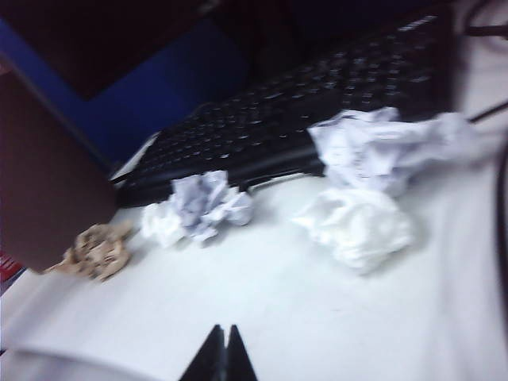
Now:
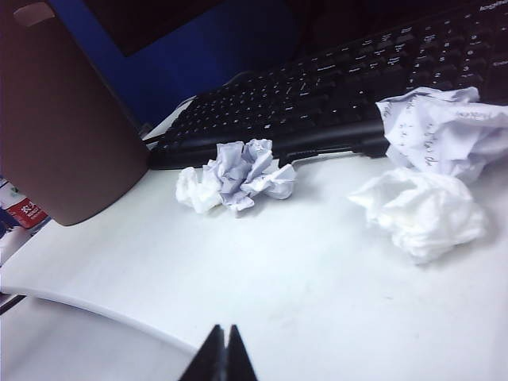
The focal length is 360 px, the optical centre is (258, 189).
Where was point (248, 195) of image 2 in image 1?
[210, 225]
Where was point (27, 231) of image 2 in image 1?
[4, 283]
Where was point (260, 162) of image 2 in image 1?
[217, 192]
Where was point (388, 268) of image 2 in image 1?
[336, 281]
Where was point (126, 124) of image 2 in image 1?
[91, 167]
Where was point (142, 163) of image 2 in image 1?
[111, 203]
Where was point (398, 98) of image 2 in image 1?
[329, 122]
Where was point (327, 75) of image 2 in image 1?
[275, 102]
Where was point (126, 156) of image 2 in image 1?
[94, 199]
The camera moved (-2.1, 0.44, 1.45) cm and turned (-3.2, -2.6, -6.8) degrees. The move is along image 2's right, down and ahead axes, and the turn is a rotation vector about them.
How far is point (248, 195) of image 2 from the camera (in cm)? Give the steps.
In image 1: (210, 225)
Lens distortion: small
Without the rotation = (210, 225) rotated by (3.2, 2.6, 6.8) degrees = (224, 200)
Shift in x = 224 − 248 = -24 px
Pixels from centre = 224 − 258 = -34 px
Depth = (focal length × move right − pixels from centre × move ahead) ÷ shift = (360 × (-2.1) − (-34) × 1.45) ÷ (-24) = (-756 − (-49.3)) ÷ (-24) = -706.7 ÷ (-24) = 29.4 cm
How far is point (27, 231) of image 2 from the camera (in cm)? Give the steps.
In image 1: (4, 283)
Lens distortion: small
Without the rotation = (4, 283) rotated by (3.2, 2.6, 6.8) degrees = (22, 231)
Shift in x = 22 − 27 = -5 px, too small to triangulate
Estimated depth ≈ 61.7 cm
